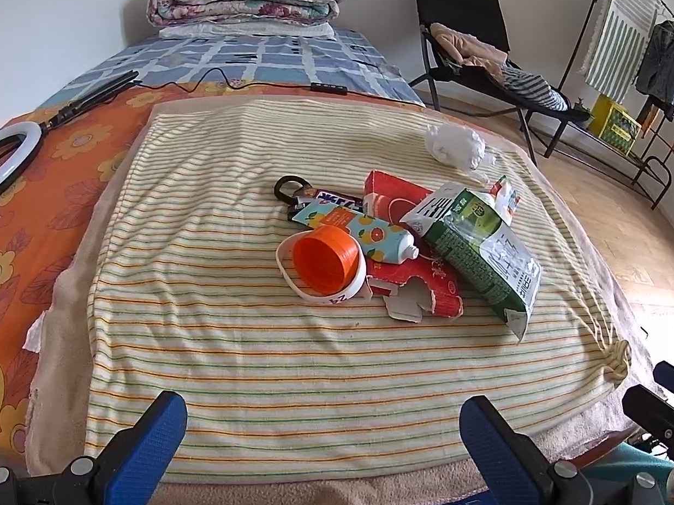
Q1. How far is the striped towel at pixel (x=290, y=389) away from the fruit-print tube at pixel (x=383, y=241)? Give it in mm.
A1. Around 130 millimeters.

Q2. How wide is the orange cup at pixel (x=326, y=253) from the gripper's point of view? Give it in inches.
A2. Looks like 2 inches.

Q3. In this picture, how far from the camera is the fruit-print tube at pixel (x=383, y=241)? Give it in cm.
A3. The camera is 25 centimeters from the fruit-print tube at pixel (x=383, y=241).

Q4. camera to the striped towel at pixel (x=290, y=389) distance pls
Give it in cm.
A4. The striped towel at pixel (x=290, y=389) sits about 21 centimeters away.

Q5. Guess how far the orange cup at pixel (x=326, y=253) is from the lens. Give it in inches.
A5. 9 inches.

